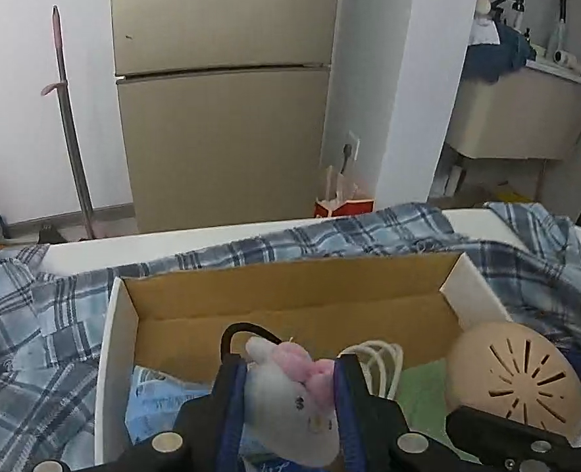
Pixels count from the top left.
**which of the surface at (x=341, y=89) and the plush near (x=293, y=410) does the camera see from farther away
Reply in plain English.**
Checking the surface at (x=341, y=89) against the plush near (x=293, y=410), the farther from the camera turns out to be the surface at (x=341, y=89).

**which of the surface at (x=349, y=253) and the surface at (x=561, y=428) does the camera see from farther away
Reply in plain English.**
Checking the surface at (x=349, y=253) against the surface at (x=561, y=428), the farther from the camera turns out to be the surface at (x=349, y=253).

**which of the surface at (x=540, y=42) and the surface at (x=262, y=154) does the camera see from farther away
Reply in plain English.**
Checking the surface at (x=540, y=42) against the surface at (x=262, y=154), the farther from the camera turns out to be the surface at (x=540, y=42).

**What's the camera's distance to the surface at (x=216, y=193) (centimetres)? Reply in plain English.**
Along the camera's viewing axis, the surface at (x=216, y=193) is 109.4 centimetres out.

**So how far away from us is the surface at (x=269, y=138) in this picture (centimetres)? Reply in plain English.**
The distance between the camera and the surface at (x=269, y=138) comes out to 104.2 centimetres.

